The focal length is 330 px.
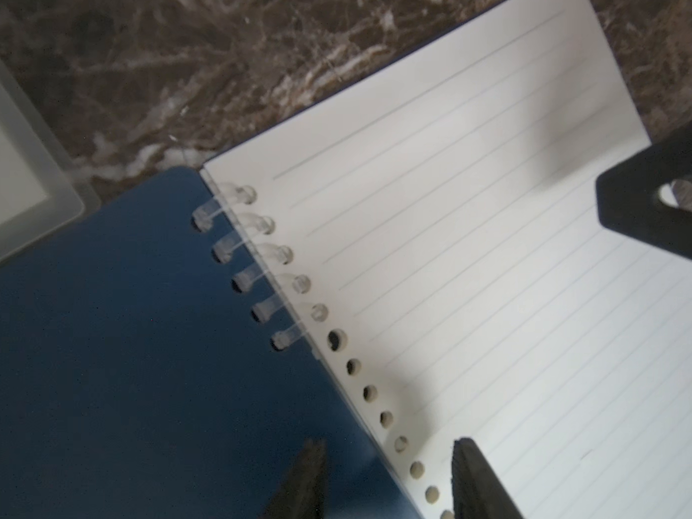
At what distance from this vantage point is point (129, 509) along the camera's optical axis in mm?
97

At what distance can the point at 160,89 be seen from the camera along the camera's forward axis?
108 millimetres

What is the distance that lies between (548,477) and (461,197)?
0.100 m

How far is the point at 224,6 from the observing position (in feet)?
0.363

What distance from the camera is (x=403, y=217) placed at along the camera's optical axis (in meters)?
0.113

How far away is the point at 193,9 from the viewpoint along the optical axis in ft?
0.359

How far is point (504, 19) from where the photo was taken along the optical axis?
120 millimetres

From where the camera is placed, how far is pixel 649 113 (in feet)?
0.417

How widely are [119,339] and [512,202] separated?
129 mm

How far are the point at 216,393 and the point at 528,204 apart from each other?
0.391 feet

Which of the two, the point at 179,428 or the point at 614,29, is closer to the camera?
the point at 179,428

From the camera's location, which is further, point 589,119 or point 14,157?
point 589,119

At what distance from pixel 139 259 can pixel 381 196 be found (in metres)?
0.072

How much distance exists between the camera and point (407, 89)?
11.4 cm

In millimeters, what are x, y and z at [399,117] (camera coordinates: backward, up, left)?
(-113, 45, -19)

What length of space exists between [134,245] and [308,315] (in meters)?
0.050

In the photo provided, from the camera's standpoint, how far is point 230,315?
0.332ft

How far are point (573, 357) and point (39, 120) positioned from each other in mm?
183

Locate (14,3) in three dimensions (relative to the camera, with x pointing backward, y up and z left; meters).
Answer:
(-0.105, 0.065, 0.089)

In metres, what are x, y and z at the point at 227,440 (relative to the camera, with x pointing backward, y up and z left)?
(-0.100, -0.049, 0.033)
